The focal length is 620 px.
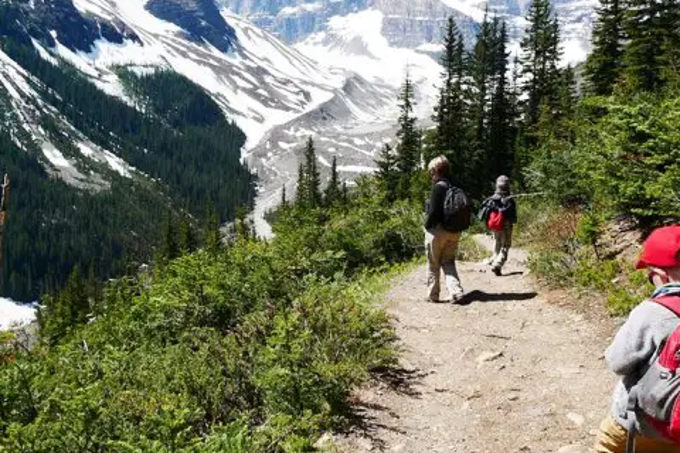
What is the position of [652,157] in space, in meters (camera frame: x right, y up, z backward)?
(5.09, 1.14, -10.23)

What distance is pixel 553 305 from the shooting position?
1071cm

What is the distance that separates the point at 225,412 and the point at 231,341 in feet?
4.51

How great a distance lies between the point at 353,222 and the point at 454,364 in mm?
8715

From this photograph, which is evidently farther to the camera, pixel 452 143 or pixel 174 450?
pixel 452 143

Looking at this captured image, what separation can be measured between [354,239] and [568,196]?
19.5 feet

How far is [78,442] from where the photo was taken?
6.16 m

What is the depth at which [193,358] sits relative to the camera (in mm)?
8341

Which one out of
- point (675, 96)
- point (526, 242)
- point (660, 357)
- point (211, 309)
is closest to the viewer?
point (660, 357)

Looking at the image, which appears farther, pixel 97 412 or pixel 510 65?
pixel 510 65

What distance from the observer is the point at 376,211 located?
18.9 metres

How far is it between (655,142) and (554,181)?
6.72m

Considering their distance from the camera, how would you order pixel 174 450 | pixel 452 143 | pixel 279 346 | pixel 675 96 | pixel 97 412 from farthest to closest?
pixel 452 143, pixel 675 96, pixel 279 346, pixel 97 412, pixel 174 450

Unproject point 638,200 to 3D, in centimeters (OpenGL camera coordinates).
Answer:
(536, 49, -1131)

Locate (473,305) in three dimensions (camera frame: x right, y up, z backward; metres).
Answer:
(2.40, -1.39, -11.33)

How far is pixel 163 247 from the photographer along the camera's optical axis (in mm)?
79390

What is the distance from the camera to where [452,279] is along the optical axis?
1207 cm

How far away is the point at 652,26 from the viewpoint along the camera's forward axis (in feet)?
109

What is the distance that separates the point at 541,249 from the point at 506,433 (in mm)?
7358

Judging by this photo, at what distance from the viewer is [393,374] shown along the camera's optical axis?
331 inches

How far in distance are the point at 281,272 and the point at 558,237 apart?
6.59m

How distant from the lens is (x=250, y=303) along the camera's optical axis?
10792 millimetres

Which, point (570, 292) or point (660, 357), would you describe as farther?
point (570, 292)
